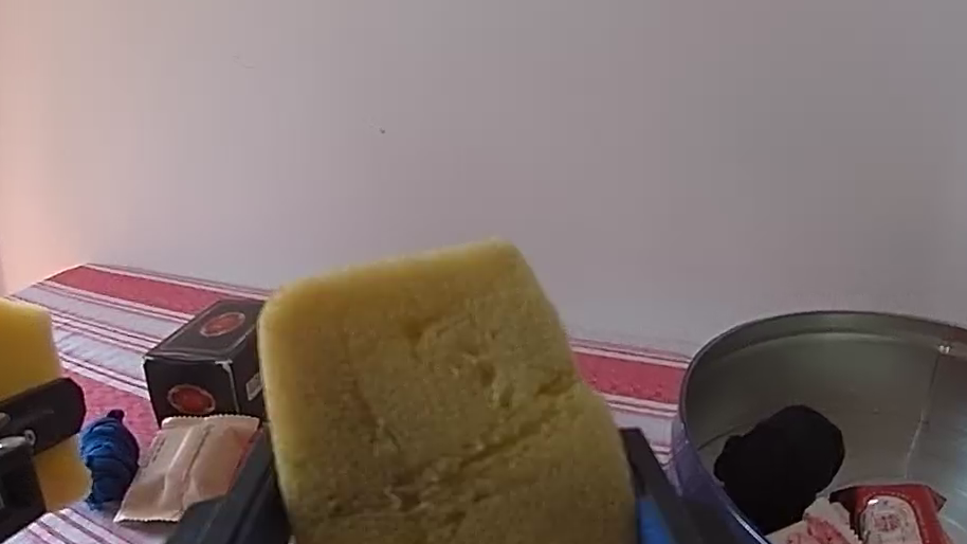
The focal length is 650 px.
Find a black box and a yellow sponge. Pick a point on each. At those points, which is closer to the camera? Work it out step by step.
Black box: pixel (203, 367), depth ≈ 30.4 cm
Yellow sponge: pixel (451, 468), depth ≈ 9.6 cm
Depths: 9.6 < 30.4
Answer: yellow sponge
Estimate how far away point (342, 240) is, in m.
0.51
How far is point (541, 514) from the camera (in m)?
0.09
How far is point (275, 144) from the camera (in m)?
0.50
